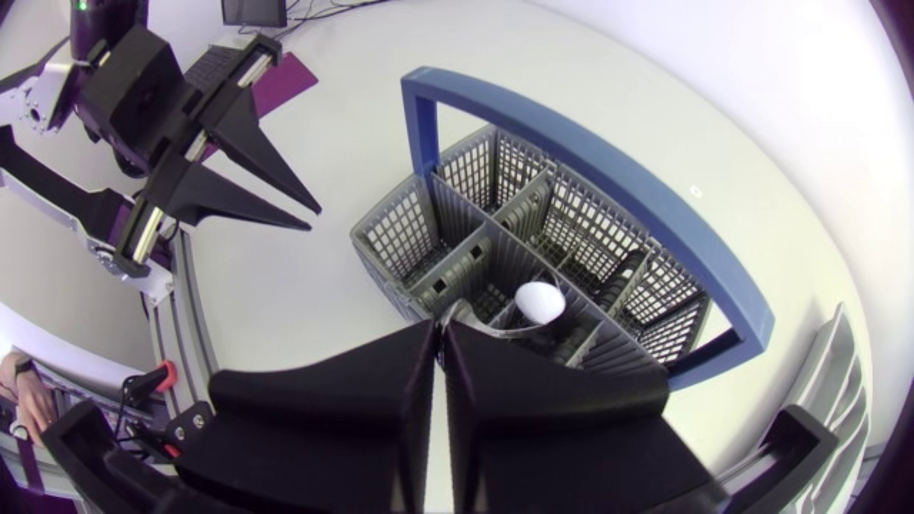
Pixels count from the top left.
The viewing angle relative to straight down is 26°.
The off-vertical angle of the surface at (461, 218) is 6°.
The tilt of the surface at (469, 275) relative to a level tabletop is 75°.
